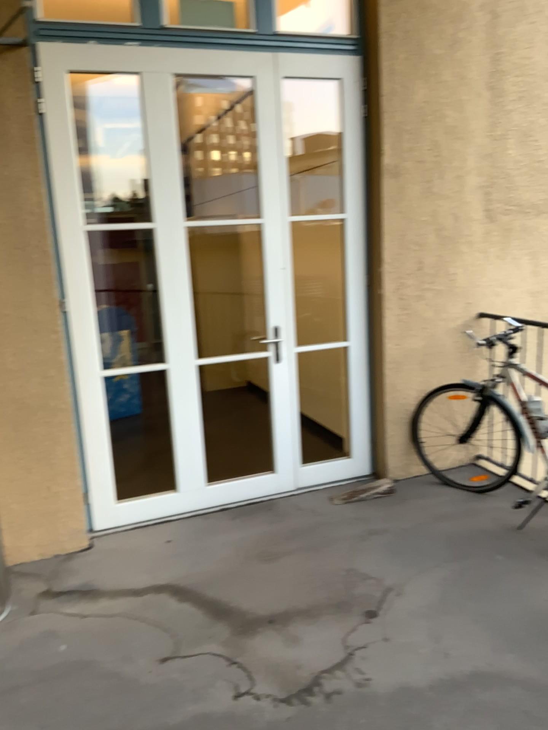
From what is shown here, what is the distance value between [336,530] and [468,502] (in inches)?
32.1

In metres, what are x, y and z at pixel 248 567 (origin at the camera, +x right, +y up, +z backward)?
(-0.12, -1.03, -3.00)

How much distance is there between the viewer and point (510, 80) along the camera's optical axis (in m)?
3.76

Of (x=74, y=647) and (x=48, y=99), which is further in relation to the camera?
(x=48, y=99)

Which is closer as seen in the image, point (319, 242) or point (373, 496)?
point (373, 496)

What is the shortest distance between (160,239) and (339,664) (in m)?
2.20

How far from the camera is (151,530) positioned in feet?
11.4

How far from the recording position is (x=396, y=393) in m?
3.88

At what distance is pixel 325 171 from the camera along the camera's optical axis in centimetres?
465

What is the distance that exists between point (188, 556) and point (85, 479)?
2.35 ft

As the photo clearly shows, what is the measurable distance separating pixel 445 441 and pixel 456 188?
1.62 m

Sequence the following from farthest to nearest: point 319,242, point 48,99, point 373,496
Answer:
point 319,242 > point 373,496 > point 48,99

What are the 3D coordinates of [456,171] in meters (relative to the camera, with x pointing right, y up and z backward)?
(1.13, 1.14, -3.75)

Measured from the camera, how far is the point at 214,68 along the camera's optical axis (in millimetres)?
3295

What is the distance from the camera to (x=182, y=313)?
344 centimetres

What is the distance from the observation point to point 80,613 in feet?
8.88

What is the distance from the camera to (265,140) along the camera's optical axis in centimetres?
348

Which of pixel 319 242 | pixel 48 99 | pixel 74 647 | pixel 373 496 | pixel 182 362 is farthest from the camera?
pixel 319 242

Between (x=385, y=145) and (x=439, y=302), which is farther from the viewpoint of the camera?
(x=439, y=302)

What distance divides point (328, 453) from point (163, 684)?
8.20ft

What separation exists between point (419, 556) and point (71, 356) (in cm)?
202

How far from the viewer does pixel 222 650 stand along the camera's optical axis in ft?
7.91

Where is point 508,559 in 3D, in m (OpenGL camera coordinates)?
(1.12, -0.97, -2.93)
